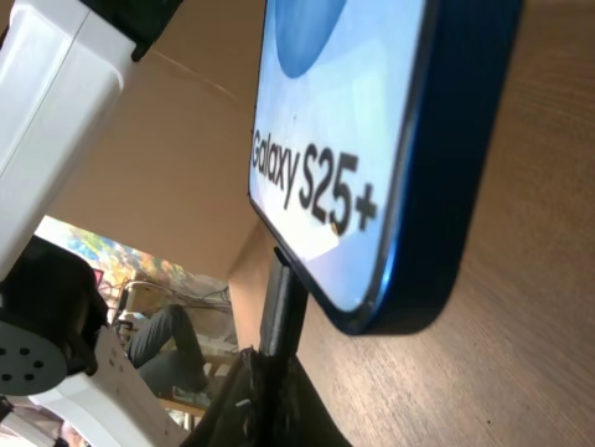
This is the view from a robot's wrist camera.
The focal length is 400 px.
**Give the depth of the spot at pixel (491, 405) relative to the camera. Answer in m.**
0.317 meters

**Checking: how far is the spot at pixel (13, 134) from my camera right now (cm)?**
19.4 centimeters

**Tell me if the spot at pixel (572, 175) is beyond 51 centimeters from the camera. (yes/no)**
no

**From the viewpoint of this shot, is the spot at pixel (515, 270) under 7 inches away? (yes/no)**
no

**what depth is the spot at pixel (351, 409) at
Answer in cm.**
44.2 centimeters

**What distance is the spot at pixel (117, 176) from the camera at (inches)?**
30.9 inches

